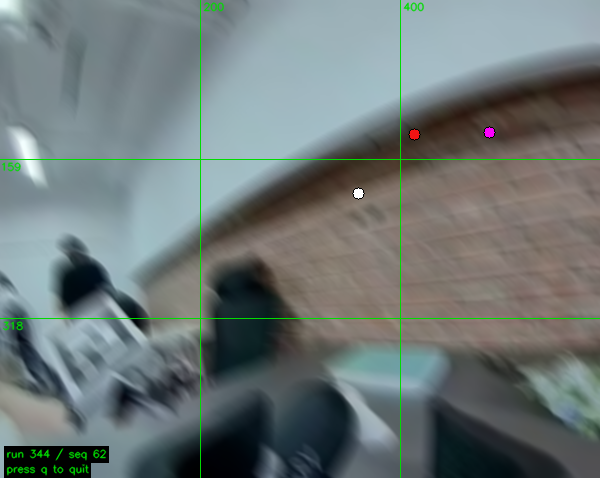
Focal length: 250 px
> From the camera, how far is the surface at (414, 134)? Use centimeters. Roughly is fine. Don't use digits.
sixty-eight centimetres
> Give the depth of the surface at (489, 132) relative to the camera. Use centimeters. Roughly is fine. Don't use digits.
fifty-two centimetres
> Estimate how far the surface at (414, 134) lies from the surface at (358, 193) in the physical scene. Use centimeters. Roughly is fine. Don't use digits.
twenty-six centimetres
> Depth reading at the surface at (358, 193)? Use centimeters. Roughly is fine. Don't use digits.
eighty-two centimetres
